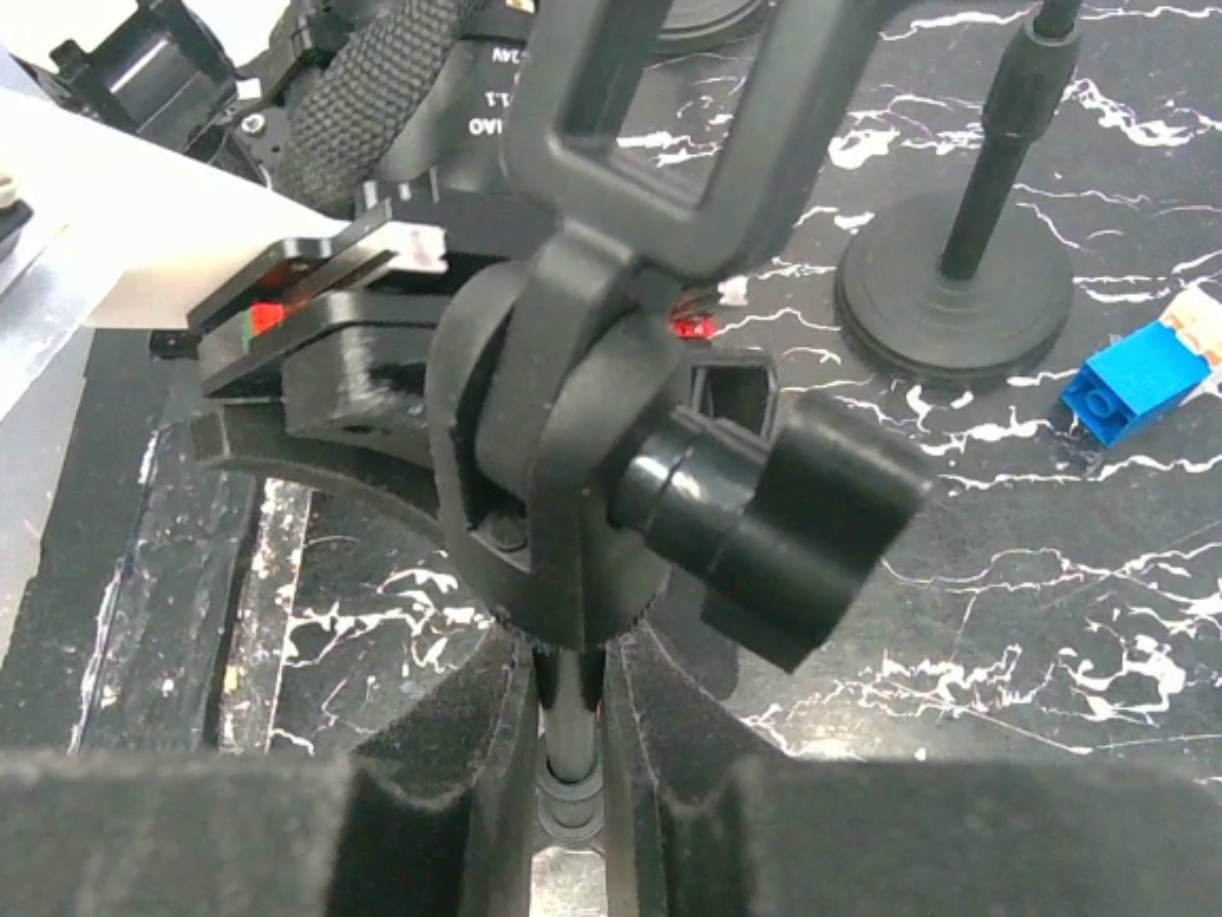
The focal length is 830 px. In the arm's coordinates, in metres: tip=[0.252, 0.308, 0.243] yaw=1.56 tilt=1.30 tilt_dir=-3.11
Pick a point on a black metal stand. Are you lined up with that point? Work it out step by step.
Black metal stand: pixel (968, 308)
Spot straight below the gripper: (573, 616)
Gap right in the picture ≈ 0.156 m
Gap up in the picture ≈ 0.205 m
Picture right, in the arm's axes = (cos(yaw), sin(yaw)) = (cos(1.56), sin(1.56)) = (0.011, 1.000)
Picture up, in the arm's axes = (-sin(yaw), cos(yaw)) = (-1.000, 0.011)
Move = gap right * picture right + gap up * picture up = 0.156 * (0.011, 1.000) + 0.205 * (-1.000, 0.011) = (-0.203, 0.158) m
Goal = tip + move = (0.252, 0.308) + (-0.203, 0.158) = (0.049, 0.466) m
Distance to move = sqrt((-0.203)^2 + 0.158^2) = 0.257 m
Lined up (within 0.02 m)? 0.257 >= 0.02, so no
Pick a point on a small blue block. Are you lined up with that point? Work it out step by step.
Small blue block: pixel (1146, 371)
Spot straight below the gripper: (573, 616)
Gap right in the picture ≈ 0.215 m
Gap up in the picture ≈ 0.154 m
Picture right, in the arm's axes = (cos(yaw), sin(yaw)) = (cos(1.56), sin(1.56)) = (0.011, 1.000)
Picture up, in the arm's axes = (-sin(yaw), cos(yaw)) = (-1.000, 0.011)
Move = gap right * picture right + gap up * picture up = 0.215 * (0.011, 1.000) + 0.154 * (-1.000, 0.011) = (-0.152, 0.217) m
Goal = tip + move = (0.252, 0.308) + (-0.152, 0.217) = (0.100, 0.525) m
Distance to move = sqrt((-0.152)^2 + 0.217^2) = 0.265 m
Lined up (within 0.02 m)? 0.265 >= 0.02, so no
